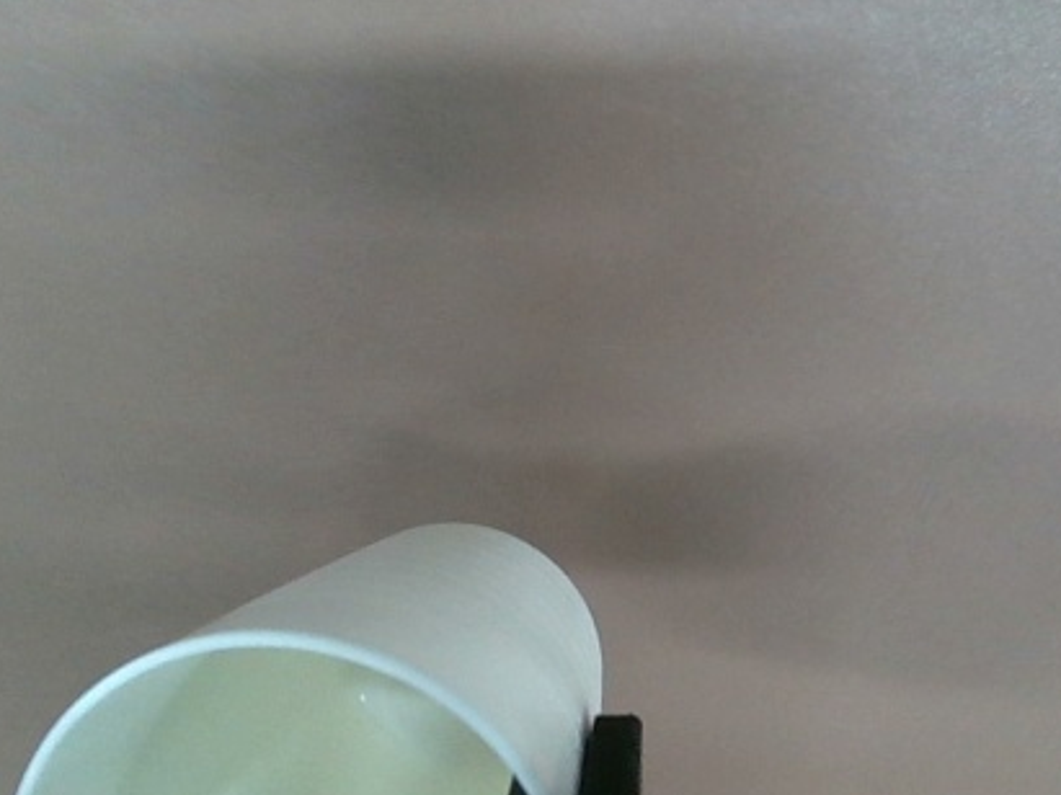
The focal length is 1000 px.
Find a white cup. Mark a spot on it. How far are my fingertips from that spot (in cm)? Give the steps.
Where the fingertips would meet: at (583, 767), depth ≈ 16.4 cm
White cup: at (370, 703), depth ≈ 20.4 cm
Forward = object depth - fingertip depth = 20.4 - 16.4 = 4.0 cm
Right of the fingertips ≈ -4.6 cm
Down from the fingertips ≈ 0.2 cm
Straight-line distance = √(forward² + right² + down²) = √(4.0² + (-4.6)² + 0.2²) = 6.1 cm
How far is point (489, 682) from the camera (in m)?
0.129
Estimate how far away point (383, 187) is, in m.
0.233
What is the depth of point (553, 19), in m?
0.217
